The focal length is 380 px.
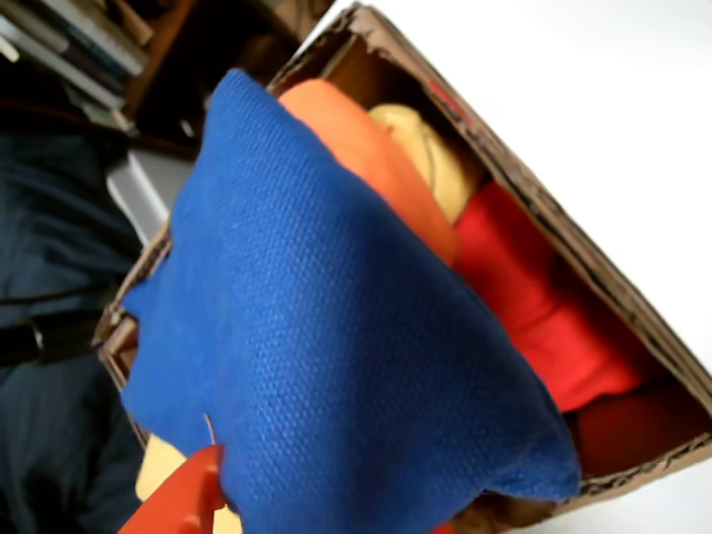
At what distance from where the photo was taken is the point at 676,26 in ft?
0.42

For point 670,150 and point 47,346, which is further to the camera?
point 47,346

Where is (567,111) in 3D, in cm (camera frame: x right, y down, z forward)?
(8.0, -6.0, 14.5)

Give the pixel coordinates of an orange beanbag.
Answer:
[373,156]

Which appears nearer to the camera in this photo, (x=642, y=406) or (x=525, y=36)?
(x=642, y=406)

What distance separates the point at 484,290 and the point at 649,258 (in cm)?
6.1

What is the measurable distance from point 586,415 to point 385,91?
4.88 inches

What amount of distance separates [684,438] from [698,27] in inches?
5.26

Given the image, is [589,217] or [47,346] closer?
[589,217]

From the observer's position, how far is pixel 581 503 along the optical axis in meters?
0.09

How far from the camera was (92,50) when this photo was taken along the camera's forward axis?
57.0 cm

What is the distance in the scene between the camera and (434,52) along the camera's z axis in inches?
6.45

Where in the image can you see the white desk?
(601,100)

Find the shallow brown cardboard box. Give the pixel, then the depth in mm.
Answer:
[579,239], 91 mm

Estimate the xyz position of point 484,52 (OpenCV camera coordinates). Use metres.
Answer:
(0.052, -0.088, 0.156)

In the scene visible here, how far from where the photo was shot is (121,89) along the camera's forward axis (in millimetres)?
630

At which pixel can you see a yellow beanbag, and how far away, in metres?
[434,156], 0.129 metres

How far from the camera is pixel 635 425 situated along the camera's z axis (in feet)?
0.34

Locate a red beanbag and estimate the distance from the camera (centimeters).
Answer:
(534,312), 13.3 centimeters

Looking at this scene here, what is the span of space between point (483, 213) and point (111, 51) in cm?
68.2

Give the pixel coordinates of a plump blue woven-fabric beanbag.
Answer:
[334, 367]

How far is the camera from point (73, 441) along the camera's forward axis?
38.7 centimetres

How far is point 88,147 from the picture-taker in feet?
2.24
